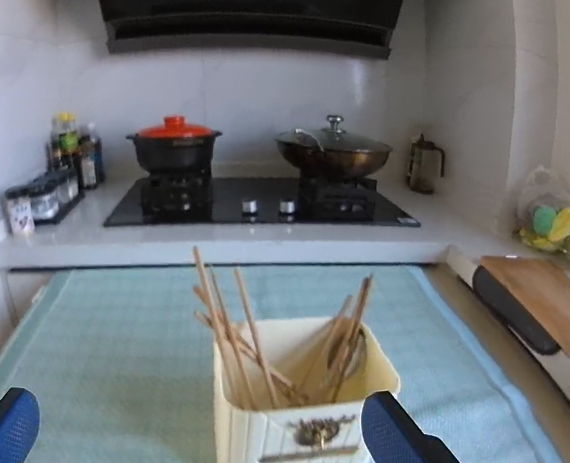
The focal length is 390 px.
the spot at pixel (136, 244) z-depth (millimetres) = 715
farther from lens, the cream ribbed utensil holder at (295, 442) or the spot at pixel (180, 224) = spot at pixel (180, 224)
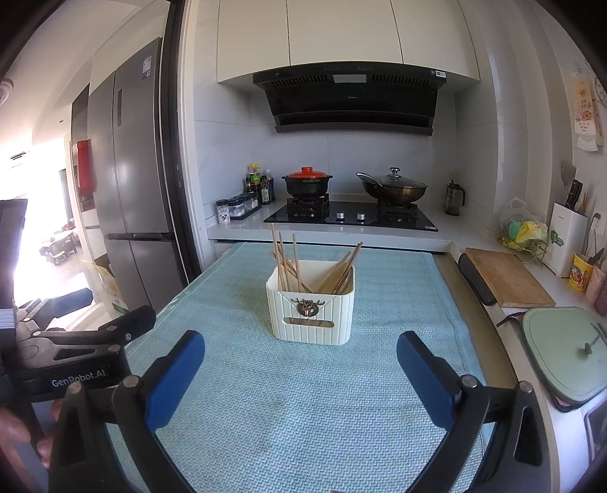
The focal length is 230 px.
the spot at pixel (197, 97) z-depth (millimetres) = 747
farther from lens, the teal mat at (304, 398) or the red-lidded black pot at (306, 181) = red-lidded black pot
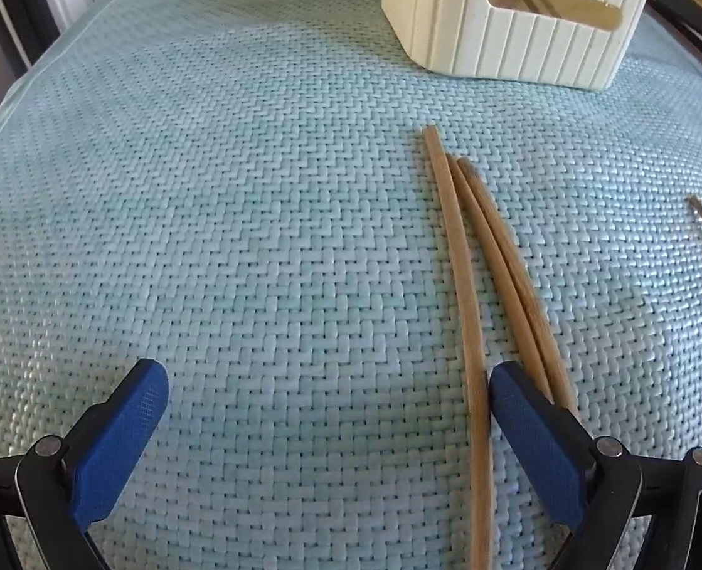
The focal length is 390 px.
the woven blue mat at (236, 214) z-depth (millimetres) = 148
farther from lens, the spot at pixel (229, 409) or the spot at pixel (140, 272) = spot at pixel (140, 272)
